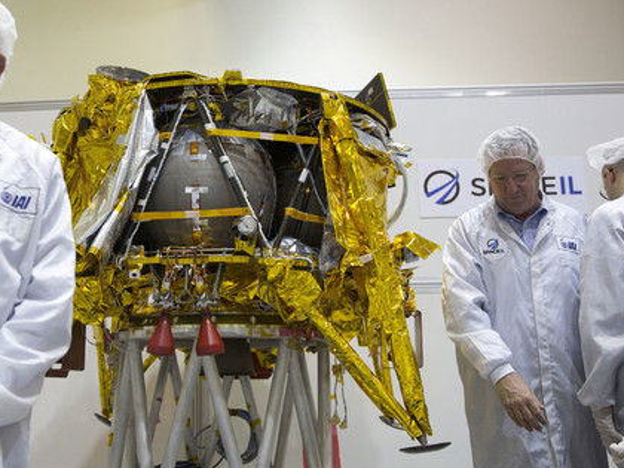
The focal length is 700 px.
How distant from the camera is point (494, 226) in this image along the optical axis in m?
3.06

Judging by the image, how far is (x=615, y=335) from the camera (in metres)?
2.63

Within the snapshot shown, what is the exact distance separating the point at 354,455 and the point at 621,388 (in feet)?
7.04

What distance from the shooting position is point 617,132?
16.6ft

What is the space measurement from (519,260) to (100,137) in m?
1.81

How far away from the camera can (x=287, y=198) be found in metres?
3.07

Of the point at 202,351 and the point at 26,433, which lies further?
the point at 202,351

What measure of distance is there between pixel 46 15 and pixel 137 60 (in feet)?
2.94

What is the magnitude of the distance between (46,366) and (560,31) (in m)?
5.16

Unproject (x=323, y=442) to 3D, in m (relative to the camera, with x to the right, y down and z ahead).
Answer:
(0.05, 0.89, 3.02)

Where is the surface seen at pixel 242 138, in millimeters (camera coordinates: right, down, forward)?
(-286, -393, 2874)

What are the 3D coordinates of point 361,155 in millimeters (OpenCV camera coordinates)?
(206, -331, 2973)

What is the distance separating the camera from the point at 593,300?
268 cm

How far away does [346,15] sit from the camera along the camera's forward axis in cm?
560

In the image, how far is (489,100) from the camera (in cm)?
502

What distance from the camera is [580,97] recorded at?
5.07 m

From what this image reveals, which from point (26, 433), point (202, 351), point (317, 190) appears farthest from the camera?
point (317, 190)

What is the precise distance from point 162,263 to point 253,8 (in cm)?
348

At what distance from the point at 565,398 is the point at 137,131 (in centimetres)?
198

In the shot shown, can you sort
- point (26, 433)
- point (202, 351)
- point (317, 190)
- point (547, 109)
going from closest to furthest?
point (26, 433), point (202, 351), point (317, 190), point (547, 109)

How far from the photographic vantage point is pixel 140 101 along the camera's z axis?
2.80 metres

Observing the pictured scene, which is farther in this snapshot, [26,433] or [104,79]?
[104,79]

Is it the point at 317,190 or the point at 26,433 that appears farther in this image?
the point at 317,190
